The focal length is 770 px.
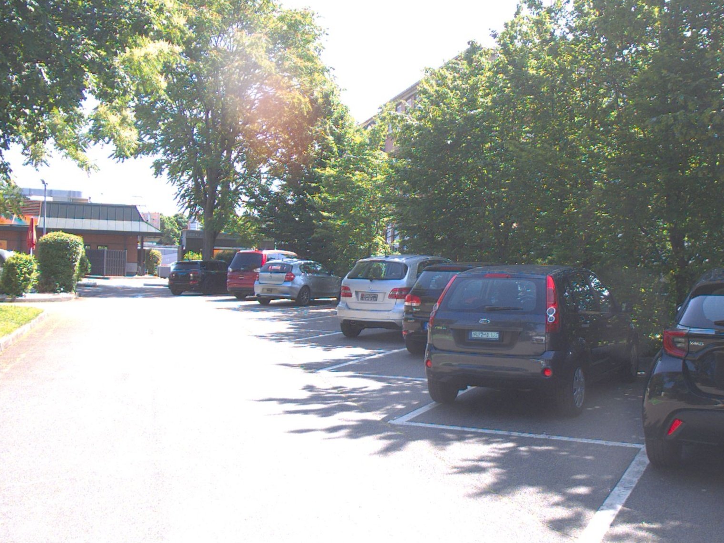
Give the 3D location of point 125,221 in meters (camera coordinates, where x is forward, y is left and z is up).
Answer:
(61.12, 18.46, 3.74)

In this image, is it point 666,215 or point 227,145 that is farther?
point 227,145

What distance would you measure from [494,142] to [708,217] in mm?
6768

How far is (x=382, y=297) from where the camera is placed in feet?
48.1

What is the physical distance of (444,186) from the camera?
1870cm

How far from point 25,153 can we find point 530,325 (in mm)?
17734

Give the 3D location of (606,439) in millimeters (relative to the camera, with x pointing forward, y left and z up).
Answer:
(6560, -2119, -1387)

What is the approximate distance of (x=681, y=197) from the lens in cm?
1247

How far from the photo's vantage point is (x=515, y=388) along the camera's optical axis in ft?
24.1

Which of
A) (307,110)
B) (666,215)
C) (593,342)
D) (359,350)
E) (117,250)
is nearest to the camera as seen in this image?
(593,342)

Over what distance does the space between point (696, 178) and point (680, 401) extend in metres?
5.24

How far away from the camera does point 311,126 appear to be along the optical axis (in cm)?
3609

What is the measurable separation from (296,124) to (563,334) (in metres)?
29.1

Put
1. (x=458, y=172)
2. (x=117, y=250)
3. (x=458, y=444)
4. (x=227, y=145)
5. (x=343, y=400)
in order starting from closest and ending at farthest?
1. (x=458, y=444)
2. (x=343, y=400)
3. (x=458, y=172)
4. (x=227, y=145)
5. (x=117, y=250)

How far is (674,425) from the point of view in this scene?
5.32 metres

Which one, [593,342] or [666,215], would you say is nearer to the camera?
[593,342]

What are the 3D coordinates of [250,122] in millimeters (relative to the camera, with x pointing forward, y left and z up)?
(38359, 5506, 7047)

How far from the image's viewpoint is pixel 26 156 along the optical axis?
68.7 ft

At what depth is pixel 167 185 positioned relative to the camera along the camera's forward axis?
4505 cm

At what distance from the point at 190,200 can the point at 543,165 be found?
92.6 feet

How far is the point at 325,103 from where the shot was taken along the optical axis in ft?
119

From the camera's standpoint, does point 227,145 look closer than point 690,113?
No

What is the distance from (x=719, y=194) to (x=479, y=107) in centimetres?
710
